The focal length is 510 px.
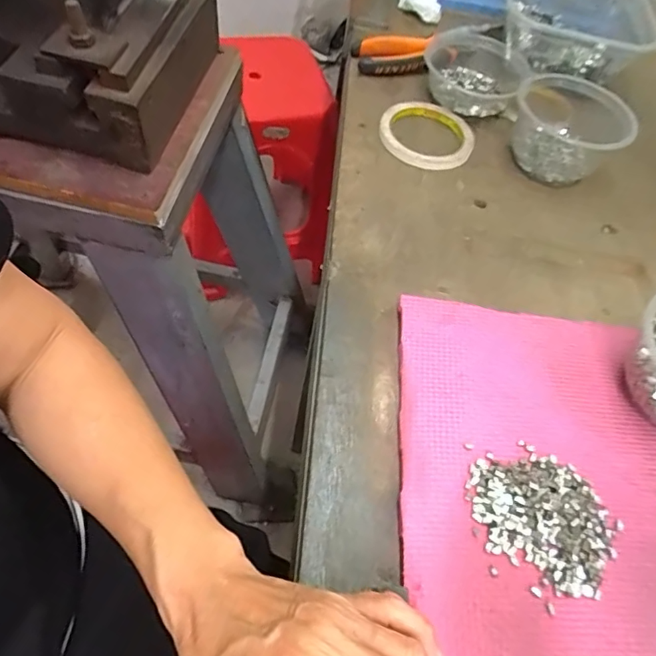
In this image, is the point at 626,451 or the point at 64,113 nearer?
the point at 626,451

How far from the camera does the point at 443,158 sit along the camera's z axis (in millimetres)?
509

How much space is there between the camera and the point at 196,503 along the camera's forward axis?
30.3 cm

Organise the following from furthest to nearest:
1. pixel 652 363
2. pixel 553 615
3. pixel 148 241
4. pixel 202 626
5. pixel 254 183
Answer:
pixel 254 183, pixel 148 241, pixel 652 363, pixel 553 615, pixel 202 626

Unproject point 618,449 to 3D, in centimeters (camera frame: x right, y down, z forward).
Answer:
(20.3, 8.5, 35.5)

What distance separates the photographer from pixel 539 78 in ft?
1.810

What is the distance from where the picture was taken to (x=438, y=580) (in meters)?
0.294

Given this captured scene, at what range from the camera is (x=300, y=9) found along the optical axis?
1502 mm

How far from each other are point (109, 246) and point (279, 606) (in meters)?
0.428

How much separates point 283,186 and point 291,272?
53.2cm

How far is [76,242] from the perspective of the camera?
21.33 inches

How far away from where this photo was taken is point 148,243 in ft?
1.714

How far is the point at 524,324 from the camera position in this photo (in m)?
0.400

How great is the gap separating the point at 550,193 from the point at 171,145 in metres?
0.390

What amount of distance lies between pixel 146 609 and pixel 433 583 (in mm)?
292

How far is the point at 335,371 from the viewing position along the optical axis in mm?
373

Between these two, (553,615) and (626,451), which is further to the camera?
(626,451)

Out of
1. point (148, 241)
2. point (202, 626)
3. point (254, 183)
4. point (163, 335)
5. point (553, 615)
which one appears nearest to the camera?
point (202, 626)

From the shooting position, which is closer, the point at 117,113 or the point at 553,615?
the point at 553,615

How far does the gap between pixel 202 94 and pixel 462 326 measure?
1.358 ft

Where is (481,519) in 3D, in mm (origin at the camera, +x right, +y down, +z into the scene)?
(95, 119, 315)

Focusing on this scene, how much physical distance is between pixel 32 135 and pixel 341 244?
1.069 ft

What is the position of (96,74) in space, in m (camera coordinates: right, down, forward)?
(-0.200, -0.220, 0.440)
